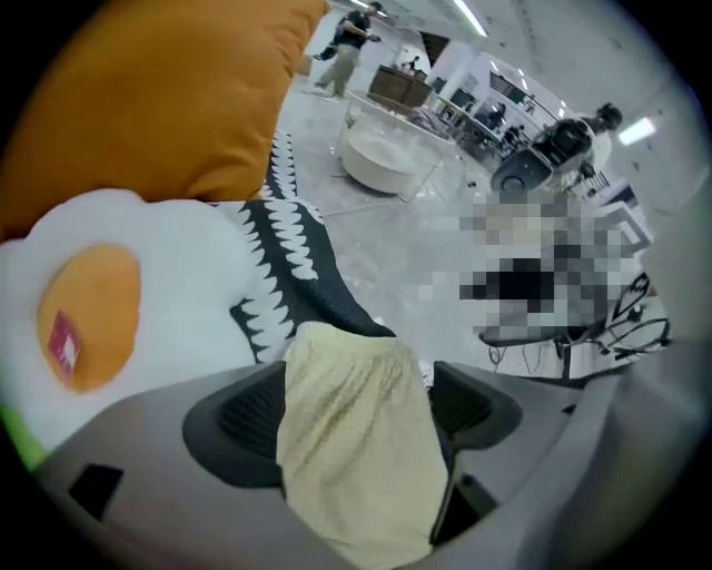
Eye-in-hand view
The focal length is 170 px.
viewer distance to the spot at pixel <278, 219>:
19.3 cm
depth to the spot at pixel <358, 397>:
12.5 cm
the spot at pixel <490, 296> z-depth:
15.5 cm
